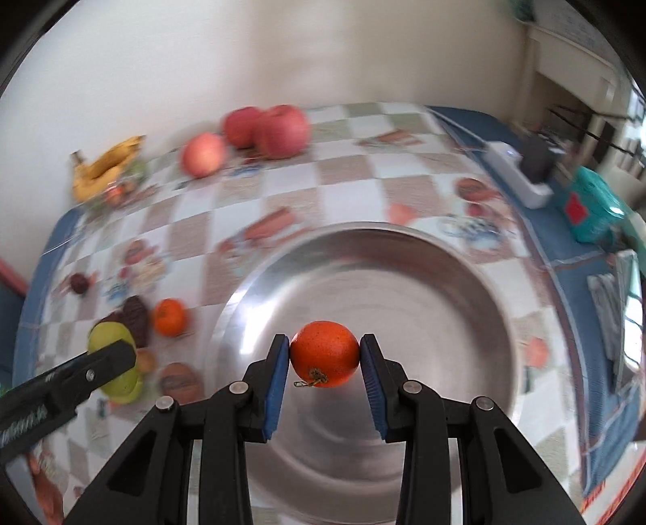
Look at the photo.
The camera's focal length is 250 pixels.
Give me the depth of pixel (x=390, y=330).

7.5 inches

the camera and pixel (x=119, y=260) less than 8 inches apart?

No

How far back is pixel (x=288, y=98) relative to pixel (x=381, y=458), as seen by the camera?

9.0 inches

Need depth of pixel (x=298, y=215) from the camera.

9.8 inches

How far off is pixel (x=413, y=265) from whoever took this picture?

7.9 inches

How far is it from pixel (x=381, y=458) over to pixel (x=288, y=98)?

20.7 inches

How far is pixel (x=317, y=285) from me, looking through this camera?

8.4 inches

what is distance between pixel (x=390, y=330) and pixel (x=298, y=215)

5.7 inches

